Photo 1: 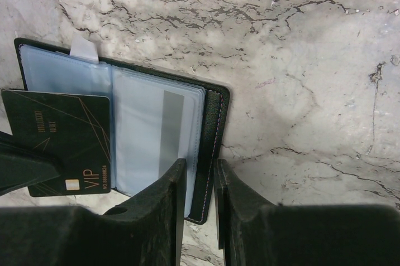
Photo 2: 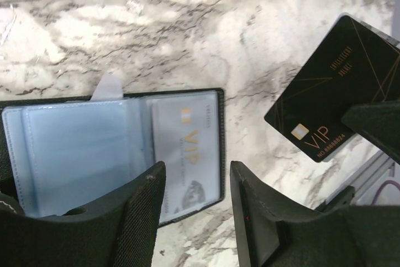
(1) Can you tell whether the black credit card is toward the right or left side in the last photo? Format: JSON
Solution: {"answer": "right"}
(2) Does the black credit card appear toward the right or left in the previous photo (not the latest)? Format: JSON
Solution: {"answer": "left"}
